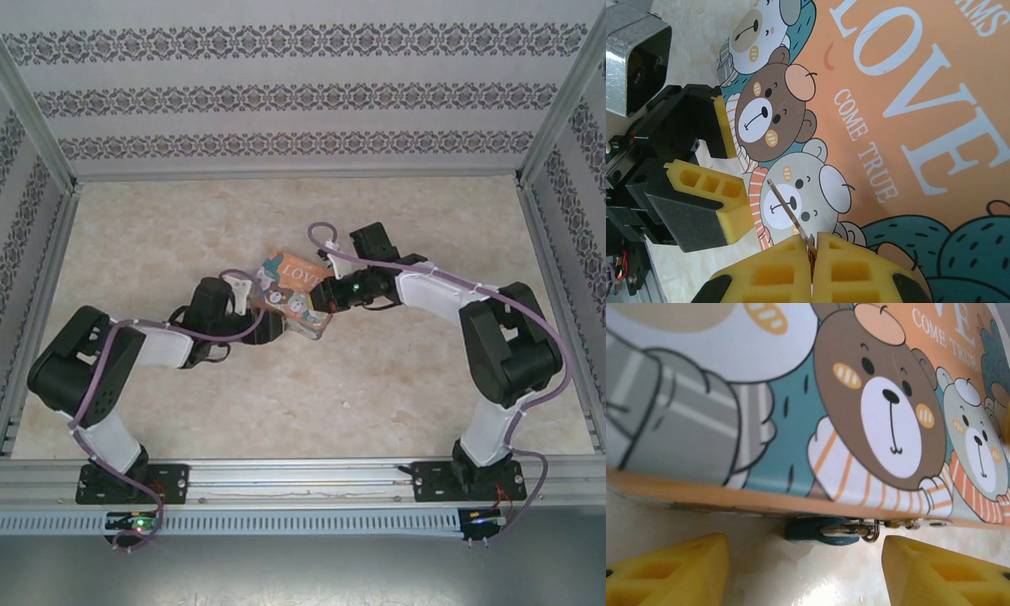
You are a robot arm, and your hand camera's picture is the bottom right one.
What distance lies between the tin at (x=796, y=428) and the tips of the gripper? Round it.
6 centimeters

